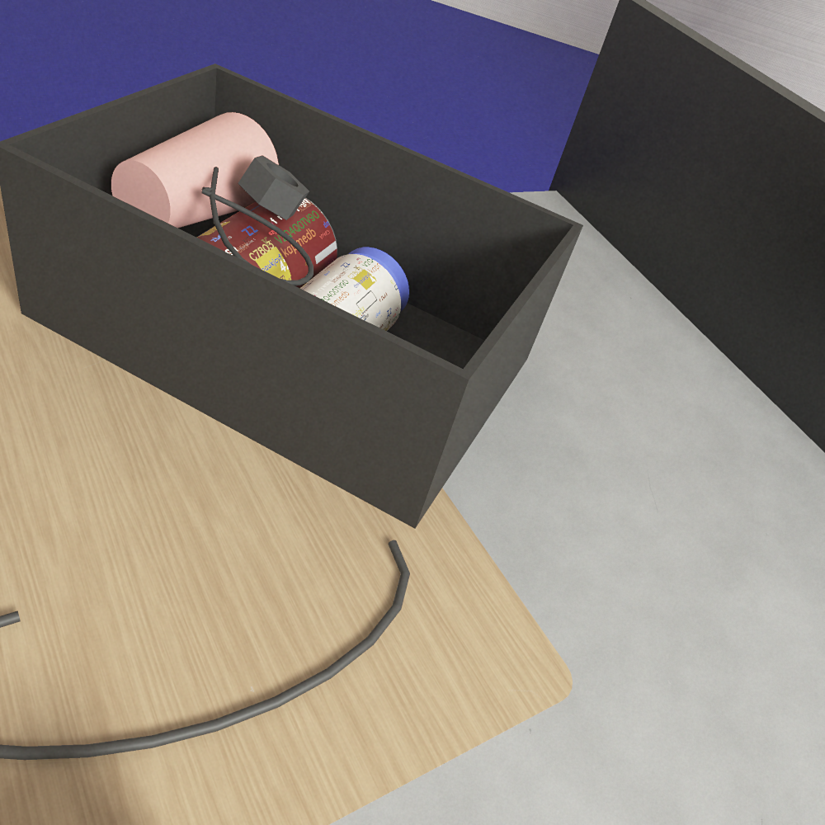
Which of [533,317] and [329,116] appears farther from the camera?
[329,116]

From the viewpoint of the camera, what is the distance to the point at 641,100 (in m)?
0.698

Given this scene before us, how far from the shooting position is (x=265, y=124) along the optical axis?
57.5 cm

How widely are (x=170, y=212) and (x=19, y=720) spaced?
0.984 ft

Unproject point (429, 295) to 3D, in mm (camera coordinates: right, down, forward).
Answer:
(13, -91, 595)

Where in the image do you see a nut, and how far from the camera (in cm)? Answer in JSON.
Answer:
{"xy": [273, 187], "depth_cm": 48.9}

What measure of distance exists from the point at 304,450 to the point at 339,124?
0.806 feet

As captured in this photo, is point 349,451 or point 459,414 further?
point 349,451

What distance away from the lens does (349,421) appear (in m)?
0.425

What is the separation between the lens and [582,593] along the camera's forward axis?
1.462ft

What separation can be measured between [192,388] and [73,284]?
95 millimetres

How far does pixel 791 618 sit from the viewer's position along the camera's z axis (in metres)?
0.467

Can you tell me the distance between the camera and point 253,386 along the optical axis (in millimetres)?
445

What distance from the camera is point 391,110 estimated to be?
8.363 feet

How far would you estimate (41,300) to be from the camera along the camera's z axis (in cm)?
49.1

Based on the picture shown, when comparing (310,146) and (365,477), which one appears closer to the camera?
(365,477)

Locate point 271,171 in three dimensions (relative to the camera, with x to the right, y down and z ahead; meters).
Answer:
(-0.091, -0.156, 0.494)

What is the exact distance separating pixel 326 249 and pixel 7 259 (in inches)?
8.95
